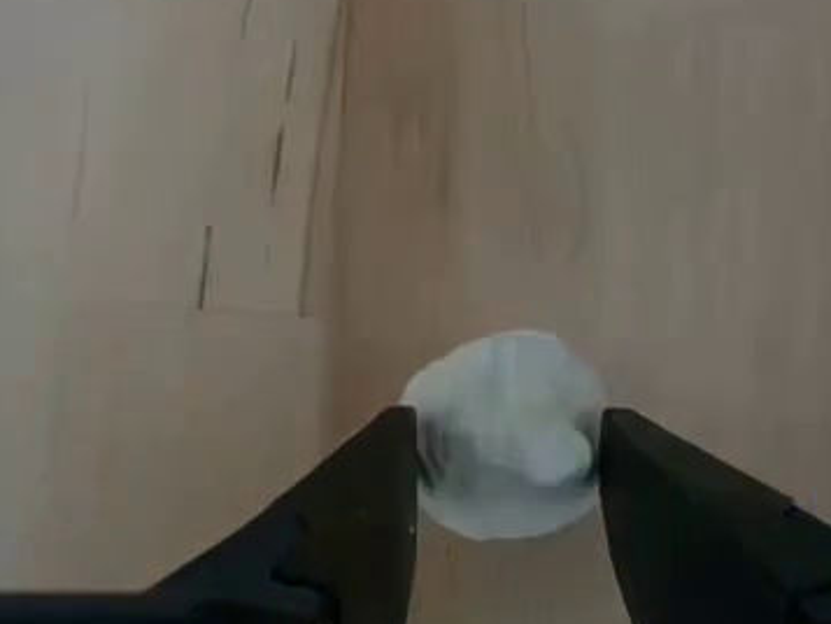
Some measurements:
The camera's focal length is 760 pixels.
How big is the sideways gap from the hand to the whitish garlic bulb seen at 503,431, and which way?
0.002 m left

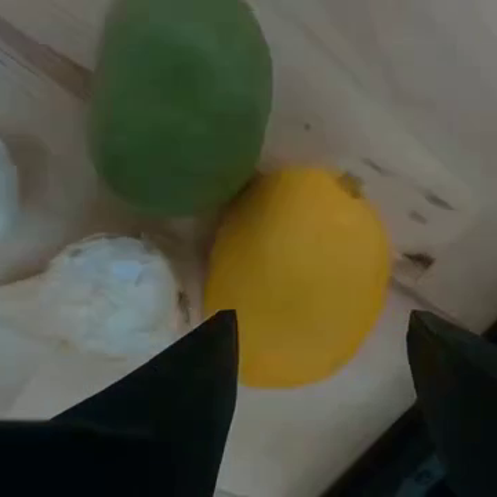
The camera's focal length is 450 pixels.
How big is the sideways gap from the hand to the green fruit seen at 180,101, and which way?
0.035 m left

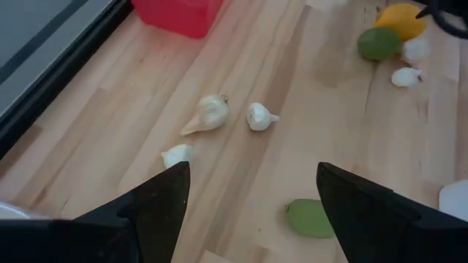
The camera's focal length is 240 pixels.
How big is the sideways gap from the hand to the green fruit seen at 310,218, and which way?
0.065 m right

